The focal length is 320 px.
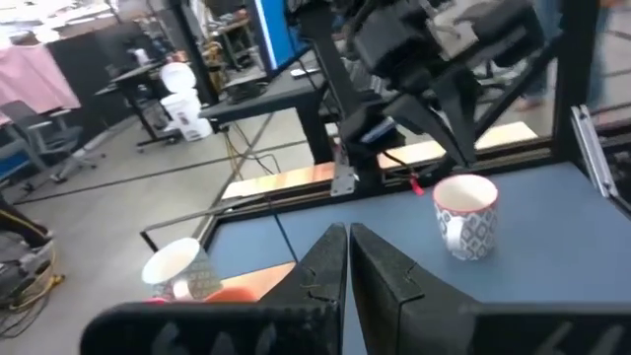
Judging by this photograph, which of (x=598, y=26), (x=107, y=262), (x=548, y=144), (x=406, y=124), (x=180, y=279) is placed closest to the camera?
(x=406, y=124)

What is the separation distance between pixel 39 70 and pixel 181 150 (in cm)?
223.6

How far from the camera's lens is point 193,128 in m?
4.03

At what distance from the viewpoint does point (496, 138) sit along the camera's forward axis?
690 millimetres

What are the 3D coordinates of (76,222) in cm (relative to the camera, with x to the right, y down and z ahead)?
(-238.1, 41.3, 310.8)

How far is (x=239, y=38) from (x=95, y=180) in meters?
2.73

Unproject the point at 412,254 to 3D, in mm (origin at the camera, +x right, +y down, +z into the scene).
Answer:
(150, 118, 506)

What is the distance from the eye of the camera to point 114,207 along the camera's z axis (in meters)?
3.13

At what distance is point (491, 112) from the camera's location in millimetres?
549

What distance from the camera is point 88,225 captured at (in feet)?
9.73

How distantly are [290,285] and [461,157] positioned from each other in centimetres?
24.0

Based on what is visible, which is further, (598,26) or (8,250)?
(8,250)

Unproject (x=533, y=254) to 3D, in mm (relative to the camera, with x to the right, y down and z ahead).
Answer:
(301, 104, 442)

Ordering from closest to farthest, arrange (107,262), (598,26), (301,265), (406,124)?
(301,265) < (406,124) < (598,26) < (107,262)

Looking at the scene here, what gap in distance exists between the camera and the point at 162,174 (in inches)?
136.55

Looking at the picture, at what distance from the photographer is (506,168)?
1.962ft

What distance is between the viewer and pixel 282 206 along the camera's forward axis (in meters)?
0.71

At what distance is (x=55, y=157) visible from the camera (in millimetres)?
4265

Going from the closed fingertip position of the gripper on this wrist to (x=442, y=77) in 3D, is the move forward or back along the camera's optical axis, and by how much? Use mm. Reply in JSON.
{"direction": "forward", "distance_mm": 159}

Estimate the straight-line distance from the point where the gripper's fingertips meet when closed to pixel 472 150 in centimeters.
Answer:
19.6

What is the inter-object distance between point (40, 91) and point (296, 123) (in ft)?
11.74

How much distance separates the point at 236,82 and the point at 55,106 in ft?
15.10

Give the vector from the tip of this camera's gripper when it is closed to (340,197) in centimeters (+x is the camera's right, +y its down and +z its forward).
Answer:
(3.7, 1.7, 56.3)

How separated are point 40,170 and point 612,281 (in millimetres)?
5465

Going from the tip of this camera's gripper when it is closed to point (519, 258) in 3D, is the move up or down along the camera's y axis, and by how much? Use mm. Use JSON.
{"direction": "down", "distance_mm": 91}

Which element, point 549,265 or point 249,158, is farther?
point 249,158
